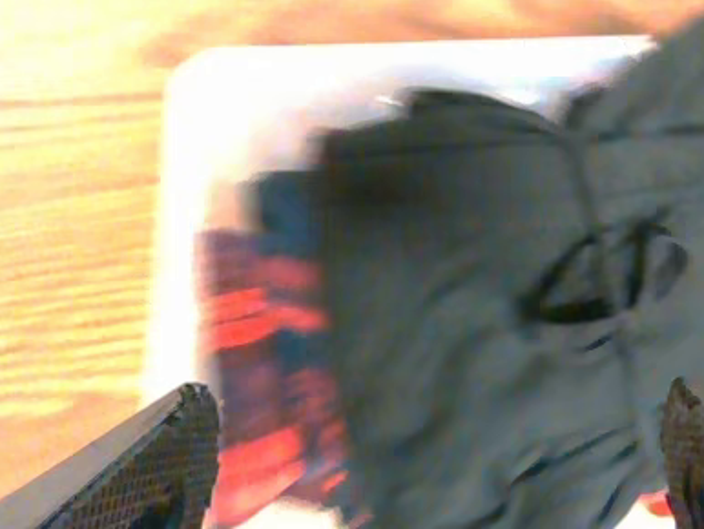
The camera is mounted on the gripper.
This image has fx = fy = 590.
The left/right gap between the gripper fingers and the red cloth at <250, 327> measures 8 cm left.
The distance from the fingertips to the garment at <662, 292> is 19 cm.
Depth-wise, along the approach, the red cloth at <250, 327> lies in front of the fingers by 16 cm.
